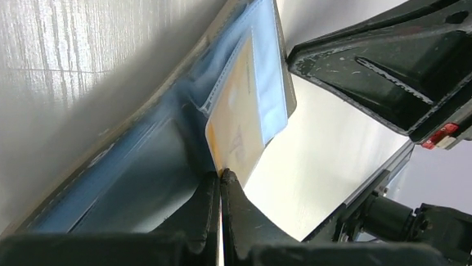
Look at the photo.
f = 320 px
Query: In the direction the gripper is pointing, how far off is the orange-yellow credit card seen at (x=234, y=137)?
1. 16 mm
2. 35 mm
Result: 1
